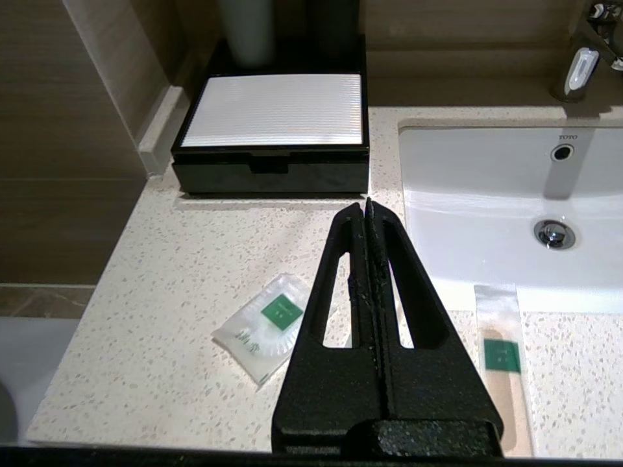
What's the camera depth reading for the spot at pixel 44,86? 445mm
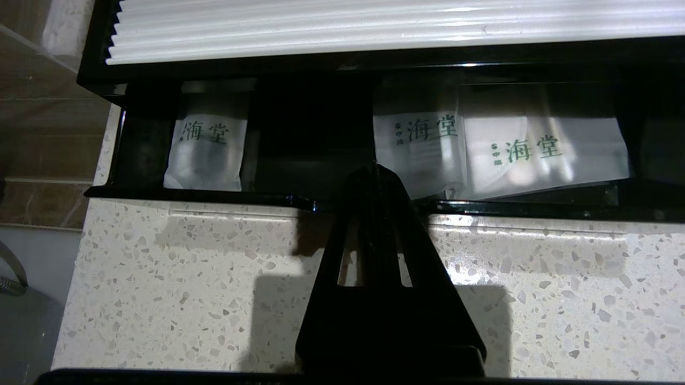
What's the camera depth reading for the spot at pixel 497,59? 97mm
